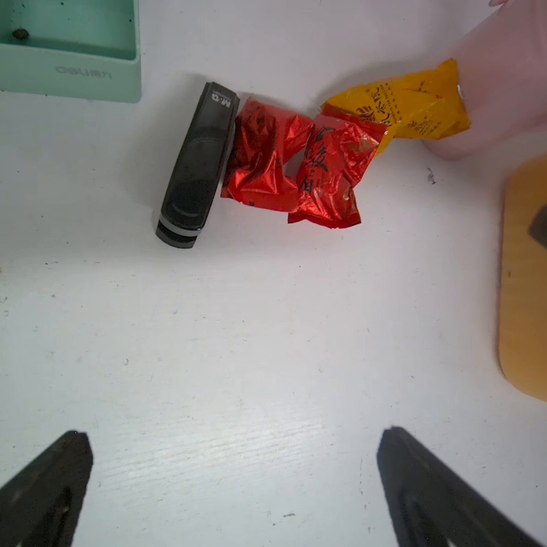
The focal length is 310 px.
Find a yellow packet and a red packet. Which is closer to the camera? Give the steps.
Yellow packet: at (416, 103), depth ≈ 23.5 cm
Red packet: at (274, 131), depth ≈ 20.6 cm
Depths: 20.6 < 23.5
Closer to the camera: red packet
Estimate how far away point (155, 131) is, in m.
0.226
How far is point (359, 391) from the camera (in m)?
0.263
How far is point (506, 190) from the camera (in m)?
0.315
